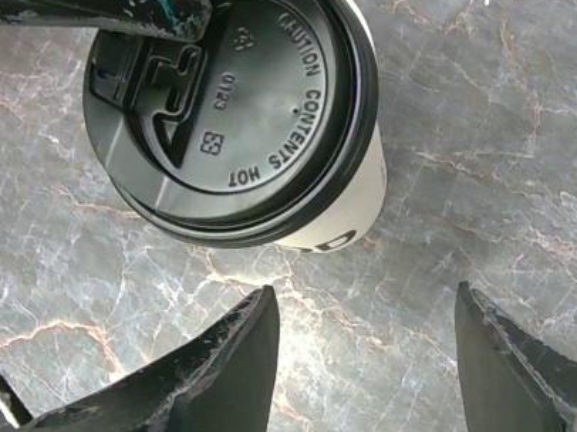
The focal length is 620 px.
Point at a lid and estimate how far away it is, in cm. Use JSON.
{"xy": [218, 112], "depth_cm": 17.4}
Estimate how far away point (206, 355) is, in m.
0.100
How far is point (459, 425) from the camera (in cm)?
25.9
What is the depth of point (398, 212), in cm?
28.6
